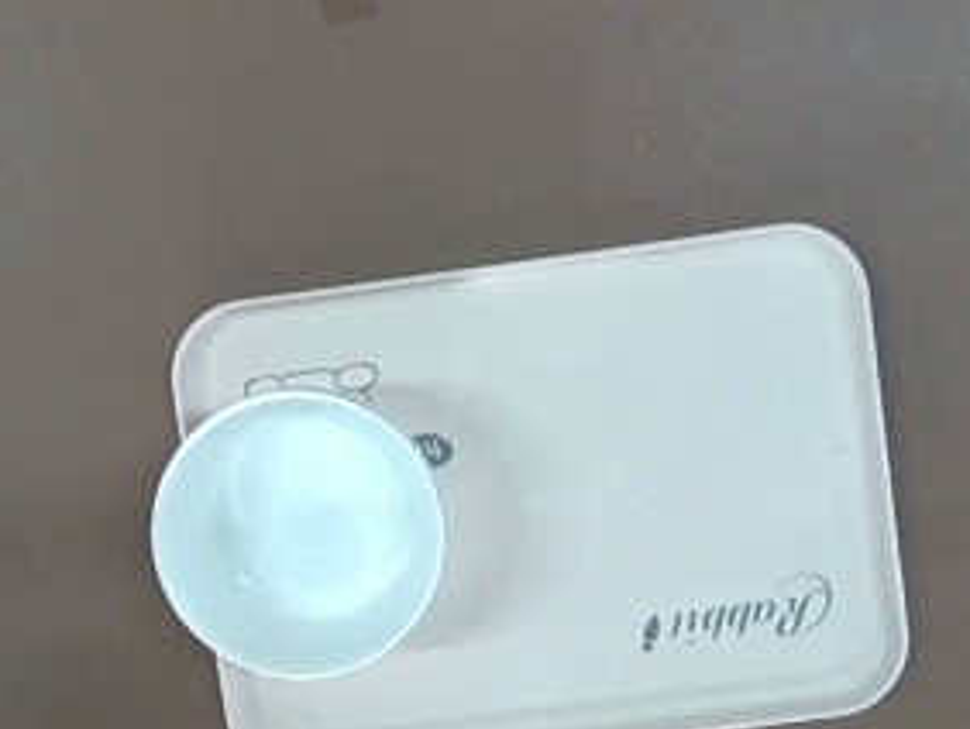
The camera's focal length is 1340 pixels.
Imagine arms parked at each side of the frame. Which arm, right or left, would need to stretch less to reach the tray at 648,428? right
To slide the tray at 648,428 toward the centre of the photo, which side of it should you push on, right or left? right
